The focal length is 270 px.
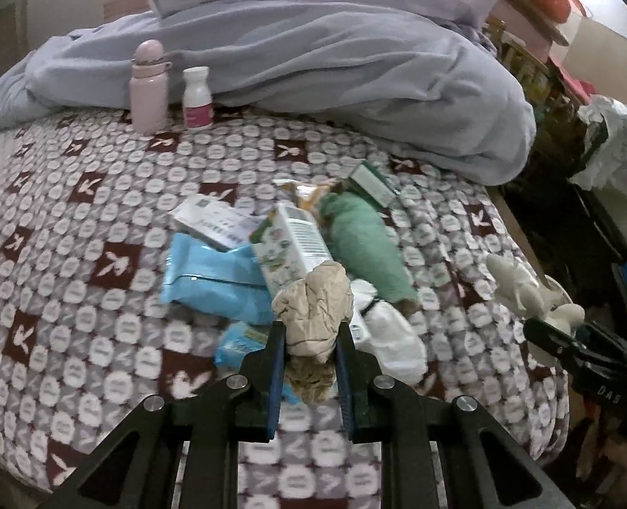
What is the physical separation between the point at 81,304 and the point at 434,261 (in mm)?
379

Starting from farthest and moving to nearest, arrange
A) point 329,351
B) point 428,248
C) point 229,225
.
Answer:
1. point 428,248
2. point 229,225
3. point 329,351

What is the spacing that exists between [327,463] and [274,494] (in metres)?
0.05

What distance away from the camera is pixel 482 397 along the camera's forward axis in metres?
0.20

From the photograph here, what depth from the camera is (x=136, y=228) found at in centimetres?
26.3

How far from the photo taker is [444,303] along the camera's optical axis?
0.27 m

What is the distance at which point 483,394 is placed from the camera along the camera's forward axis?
197mm

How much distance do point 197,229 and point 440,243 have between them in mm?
271

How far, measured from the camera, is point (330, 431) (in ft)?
0.57

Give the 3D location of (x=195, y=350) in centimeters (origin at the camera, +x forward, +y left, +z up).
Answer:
(20.2, 9.8, -7.9)

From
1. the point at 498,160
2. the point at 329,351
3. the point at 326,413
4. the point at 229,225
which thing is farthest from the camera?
the point at 498,160

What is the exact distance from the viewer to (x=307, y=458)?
15.8 centimetres

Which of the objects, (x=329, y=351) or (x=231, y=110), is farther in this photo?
(x=231, y=110)

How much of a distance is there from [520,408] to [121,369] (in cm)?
37.5

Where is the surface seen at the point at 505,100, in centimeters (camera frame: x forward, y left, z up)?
(29.0, -29.1, 23.7)

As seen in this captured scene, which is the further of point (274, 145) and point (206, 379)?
point (274, 145)

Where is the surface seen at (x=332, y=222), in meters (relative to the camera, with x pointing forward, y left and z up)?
(0.251, -0.018, 0.029)

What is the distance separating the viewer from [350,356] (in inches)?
3.61

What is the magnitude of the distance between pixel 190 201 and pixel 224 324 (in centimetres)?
14.6

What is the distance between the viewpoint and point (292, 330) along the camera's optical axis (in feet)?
0.37

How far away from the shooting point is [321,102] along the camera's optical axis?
0.36 meters

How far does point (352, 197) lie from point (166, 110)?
0.36 meters

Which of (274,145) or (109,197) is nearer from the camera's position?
(109,197)
